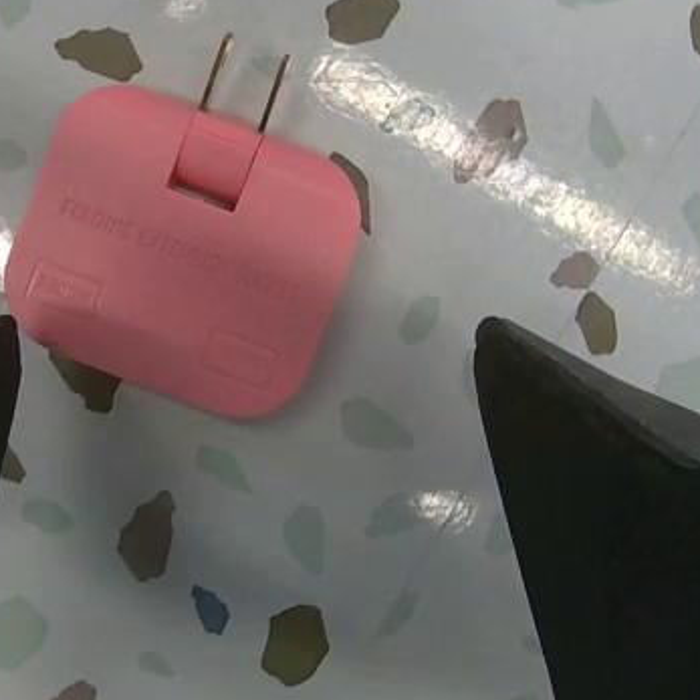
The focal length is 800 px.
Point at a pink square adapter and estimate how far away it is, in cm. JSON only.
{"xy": [184, 247], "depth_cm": 15.8}
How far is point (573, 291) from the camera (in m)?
0.172
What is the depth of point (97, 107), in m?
0.158
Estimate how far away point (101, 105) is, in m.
0.158
